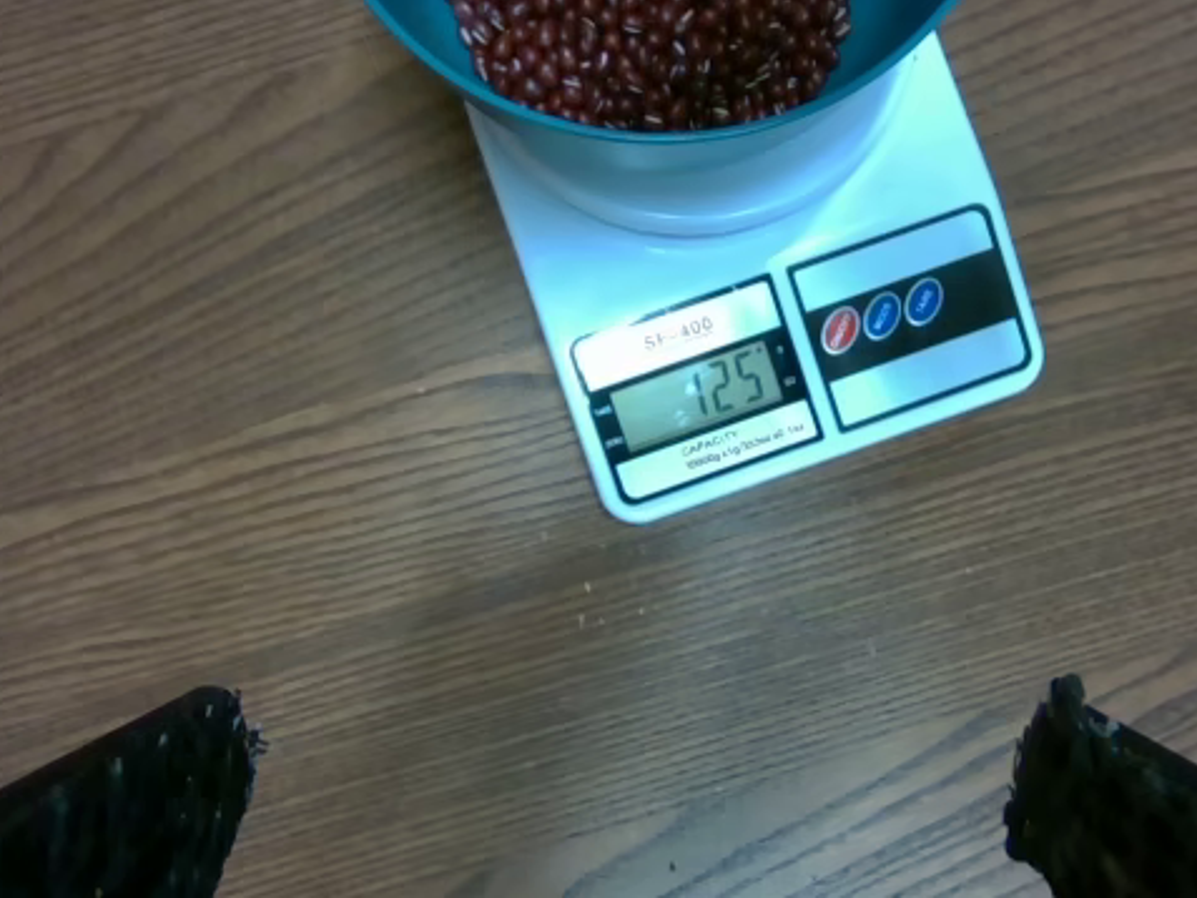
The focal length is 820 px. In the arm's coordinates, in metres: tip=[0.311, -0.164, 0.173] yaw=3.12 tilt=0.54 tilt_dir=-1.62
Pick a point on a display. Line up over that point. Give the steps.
Display: pixel (713, 387)
Spot straight below the gripper: (636, 597)
Offset right in the picture ~ 0.024 m
Offset up in the picture ~ 0.069 m
Picture right, in the arm's axes = (cos(yaw), sin(yaw)) = (cos(3.12), sin(3.12)) = (-1.000, 0.022)
Picture up, in the arm's axes = (-sin(yaw), cos(yaw)) = (-0.022, -1.000)
Move = offset right * picture right + offset up * picture up = 0.024 * (-1.000, 0.022) + 0.069 * (-0.022, -1.000) = (-0.026, -0.068) m
New position = tip + move = (0.311, -0.164) + (-0.026, -0.068) = (0.285, -0.232) m
Length of the move = sqrt((-0.026)**2 + (-0.068)**2) = 0.073 m
Lined up before moving (within 0.02 m)? 0.073 >= 0.02, so no
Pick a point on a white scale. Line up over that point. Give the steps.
White scale: pixel (786, 317)
Spot straight below the gripper: (636, 597)
Offset right in the picture ~ 0.047 m
Offset up in the picture ~ 0.091 m
Picture right, in the arm's axes = (cos(yaw), sin(yaw)) = (cos(3.12), sin(3.12)) = (-1.000, 0.022)
Picture up, in the arm's axes = (-sin(yaw), cos(yaw)) = (-0.022, -1.000)
Move = offset right * picture right + offset up * picture up = 0.047 * (-1.000, 0.022) + 0.091 * (-0.022, -1.000) = (-0.049, -0.090) m
New position = tip + move = (0.311, -0.164) + (-0.049, -0.090) = (0.262, -0.254) m
Length of the move = sqrt((-0.049)**2 + (-0.090)**2) = 0.102 m
Lined up before moving (within 0.02 m)? 0.102 >= 0.02, so no
